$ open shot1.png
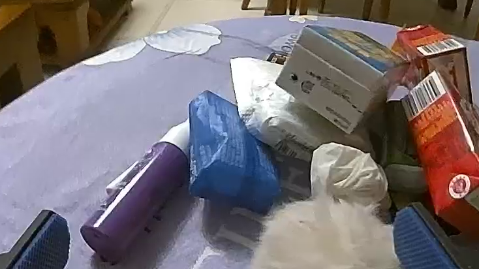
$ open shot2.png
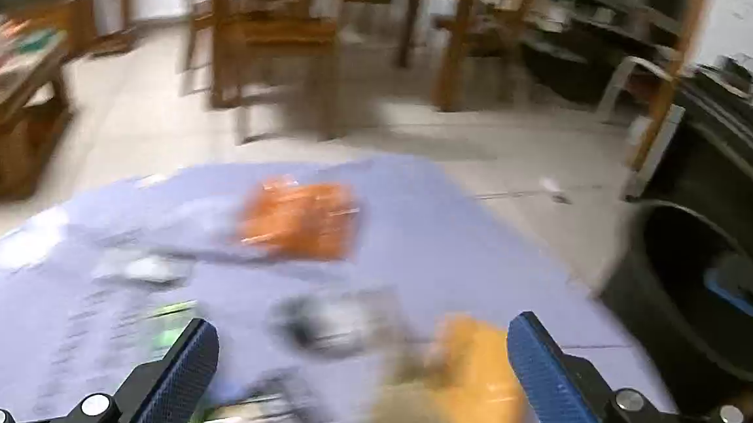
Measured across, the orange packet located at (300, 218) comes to 0.06m.
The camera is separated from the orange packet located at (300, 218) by 0.28m.
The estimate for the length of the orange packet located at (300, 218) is 0.09m.
